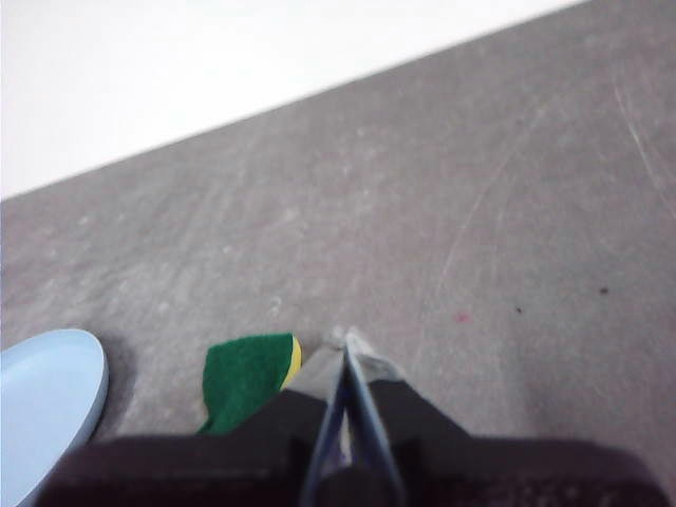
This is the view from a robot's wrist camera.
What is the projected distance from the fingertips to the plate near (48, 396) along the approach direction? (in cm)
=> 22.4
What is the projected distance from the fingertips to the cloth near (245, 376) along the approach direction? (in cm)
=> 14.7
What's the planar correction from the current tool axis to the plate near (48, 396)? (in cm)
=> left 25.6, then down 19.2
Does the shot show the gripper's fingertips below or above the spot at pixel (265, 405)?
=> above
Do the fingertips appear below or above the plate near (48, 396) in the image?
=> above
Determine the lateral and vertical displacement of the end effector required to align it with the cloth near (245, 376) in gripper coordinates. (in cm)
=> left 6.6, then down 11.7
